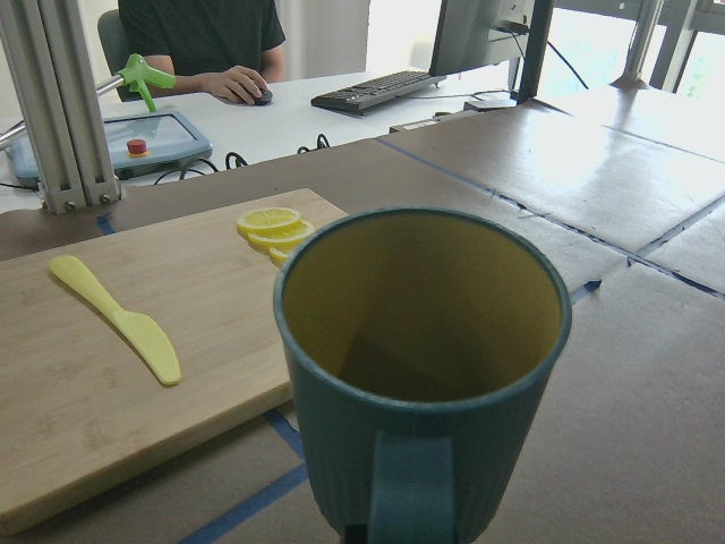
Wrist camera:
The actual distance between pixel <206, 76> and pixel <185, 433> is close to 118.1 cm.
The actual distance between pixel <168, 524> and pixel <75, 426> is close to 7.7 cm.
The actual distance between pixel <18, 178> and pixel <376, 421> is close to 85.3 cm.
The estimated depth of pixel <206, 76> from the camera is 128.3 cm.
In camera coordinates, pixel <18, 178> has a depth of 77.8 cm.
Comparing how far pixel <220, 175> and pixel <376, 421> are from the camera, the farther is pixel <220, 175>.
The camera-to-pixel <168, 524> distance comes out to 25.8 cm.
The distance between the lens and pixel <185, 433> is 28.9 cm.
